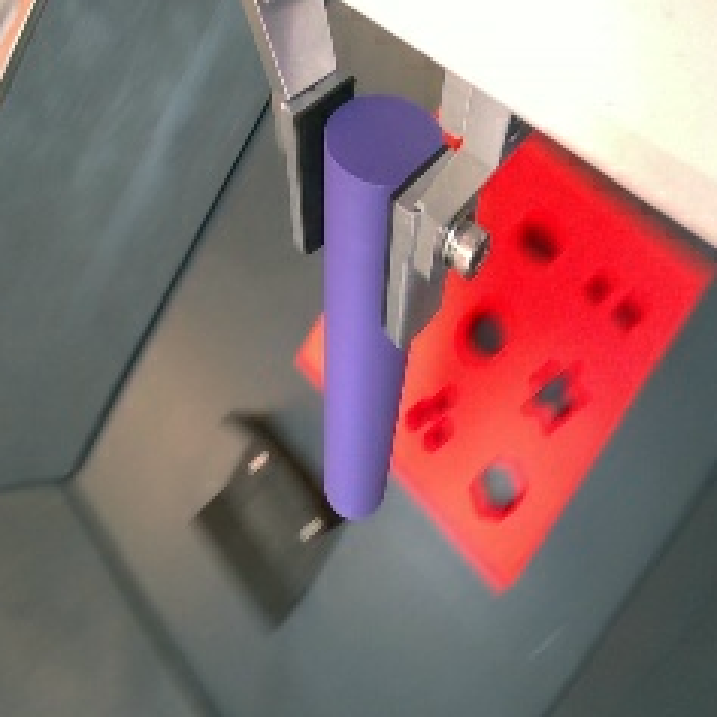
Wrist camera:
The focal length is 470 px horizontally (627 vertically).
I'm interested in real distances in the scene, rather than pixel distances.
point (706, 700)–point (694, 400) distance - 0.164 metres
point (415, 573)–point (564, 328) distance - 0.211 metres
point (419, 428)–point (186, 379) distance - 0.280 metres
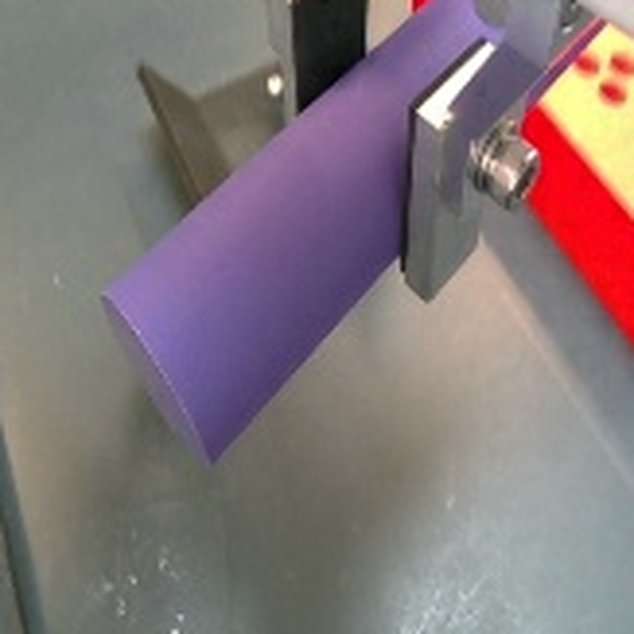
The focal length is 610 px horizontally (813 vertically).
point (21, 309)–point (344, 87) distance - 0.249 metres
point (184, 71)–point (367, 297) distance - 0.177 metres
point (340, 138)–point (616, 235) distance - 0.218 metres
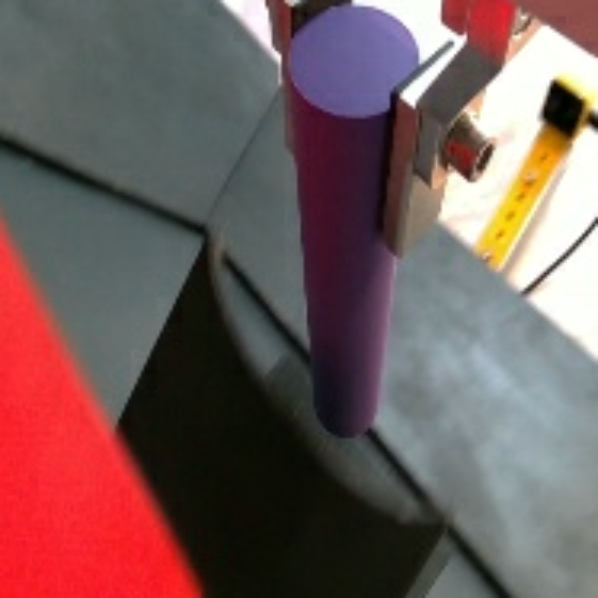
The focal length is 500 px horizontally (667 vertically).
point (583, 135)–point (167, 353) distance - 0.542 metres
point (388, 446)–point (535, 235) distance - 0.310 metres
point (366, 484)–point (407, 420) distance - 0.248 metres
